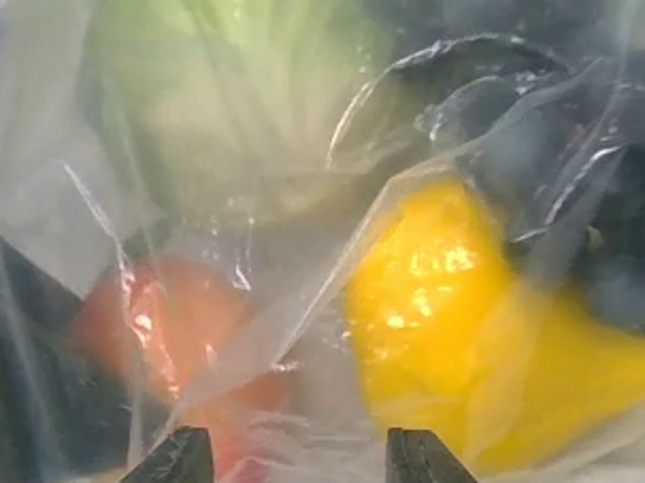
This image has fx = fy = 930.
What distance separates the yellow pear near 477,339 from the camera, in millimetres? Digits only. 198
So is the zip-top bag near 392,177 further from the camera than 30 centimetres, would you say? no
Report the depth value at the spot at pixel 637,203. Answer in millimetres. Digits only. 187
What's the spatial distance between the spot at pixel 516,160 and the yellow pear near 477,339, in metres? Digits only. 0.039
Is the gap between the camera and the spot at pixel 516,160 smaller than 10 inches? yes
